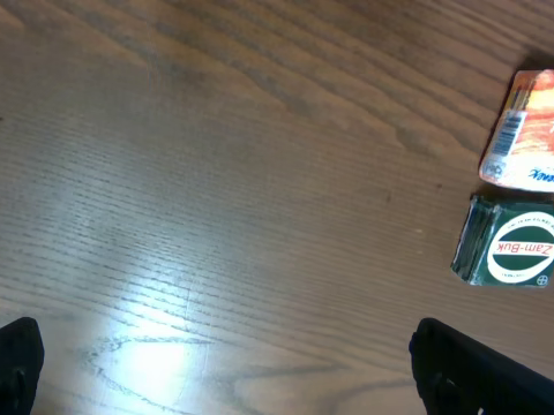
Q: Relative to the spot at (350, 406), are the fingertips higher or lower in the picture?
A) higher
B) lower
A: A)
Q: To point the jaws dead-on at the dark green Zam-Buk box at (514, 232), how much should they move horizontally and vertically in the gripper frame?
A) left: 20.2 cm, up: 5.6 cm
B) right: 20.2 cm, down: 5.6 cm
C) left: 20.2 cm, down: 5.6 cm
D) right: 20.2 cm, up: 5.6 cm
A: B)
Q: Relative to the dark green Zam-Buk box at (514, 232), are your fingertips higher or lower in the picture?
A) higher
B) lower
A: B)
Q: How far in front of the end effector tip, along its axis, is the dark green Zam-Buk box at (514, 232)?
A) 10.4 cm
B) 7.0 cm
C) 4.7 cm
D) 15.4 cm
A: D)
